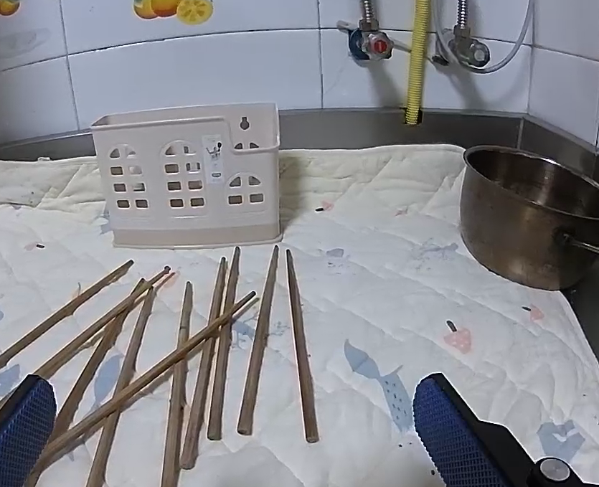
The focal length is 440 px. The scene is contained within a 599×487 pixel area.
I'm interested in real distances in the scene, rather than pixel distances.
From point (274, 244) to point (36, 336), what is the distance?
26.3cm

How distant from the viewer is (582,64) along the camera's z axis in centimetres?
45.5

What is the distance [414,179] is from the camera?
575mm

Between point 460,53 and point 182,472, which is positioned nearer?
point 182,472

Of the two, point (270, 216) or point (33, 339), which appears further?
point (270, 216)

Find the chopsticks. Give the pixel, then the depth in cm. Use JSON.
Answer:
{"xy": [177, 410], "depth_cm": 27.0}

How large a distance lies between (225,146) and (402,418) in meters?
0.29

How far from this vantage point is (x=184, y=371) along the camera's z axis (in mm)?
304

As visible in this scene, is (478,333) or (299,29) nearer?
(478,333)

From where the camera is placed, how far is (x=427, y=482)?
0.23m

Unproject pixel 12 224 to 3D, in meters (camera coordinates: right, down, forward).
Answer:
(-0.383, -0.029, 0.503)

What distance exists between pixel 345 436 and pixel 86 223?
430 mm

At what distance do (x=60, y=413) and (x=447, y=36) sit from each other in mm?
598

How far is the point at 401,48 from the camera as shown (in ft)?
1.78

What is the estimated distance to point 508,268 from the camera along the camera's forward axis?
0.41 metres

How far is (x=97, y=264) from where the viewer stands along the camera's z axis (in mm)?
441

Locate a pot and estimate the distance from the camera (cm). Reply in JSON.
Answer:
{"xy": [537, 216], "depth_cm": 36.0}

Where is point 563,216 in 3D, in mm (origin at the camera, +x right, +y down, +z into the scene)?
(240, -25, 347)

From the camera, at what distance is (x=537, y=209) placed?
357 millimetres

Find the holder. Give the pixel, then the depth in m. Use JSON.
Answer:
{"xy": [189, 187], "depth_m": 0.441}
